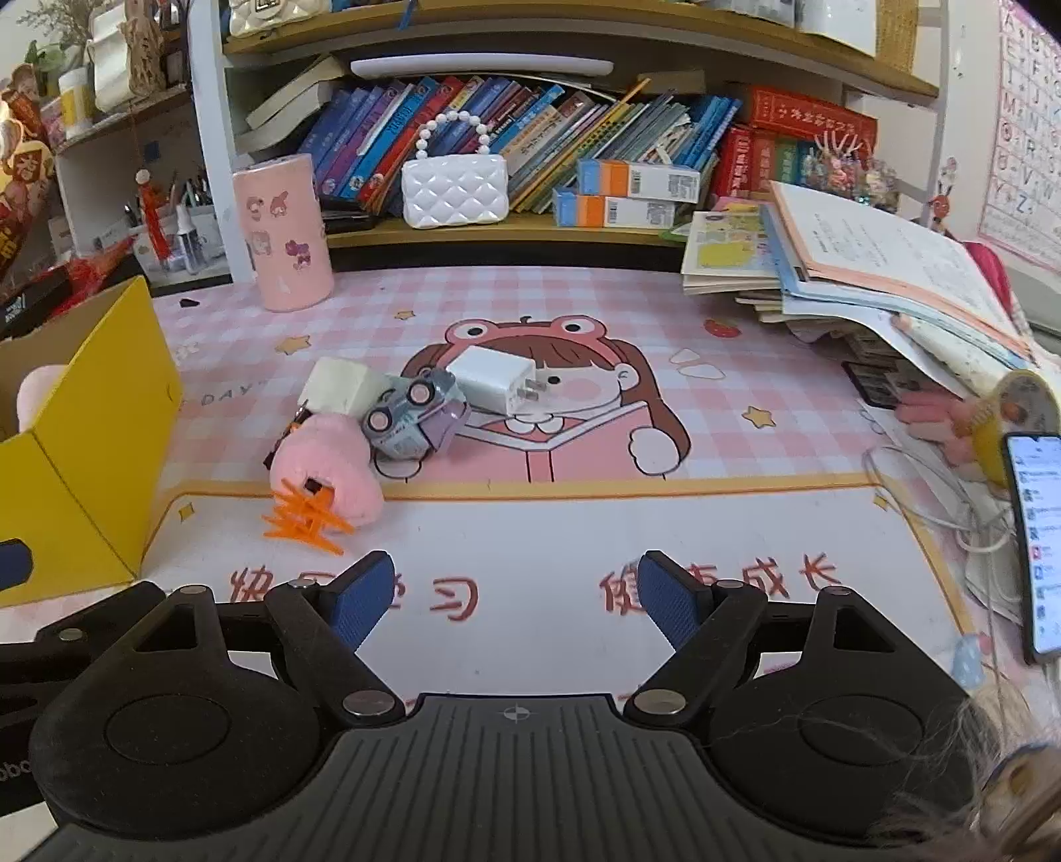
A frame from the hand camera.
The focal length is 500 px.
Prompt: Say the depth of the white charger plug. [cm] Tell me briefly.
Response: Somewhere near 32.5cm.

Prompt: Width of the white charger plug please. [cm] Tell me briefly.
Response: Around 5.7cm across.

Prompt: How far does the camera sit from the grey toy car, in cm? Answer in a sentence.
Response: It's roughly 27.6cm from the lens.

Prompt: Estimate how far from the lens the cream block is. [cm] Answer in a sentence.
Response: It's 30.3cm away.

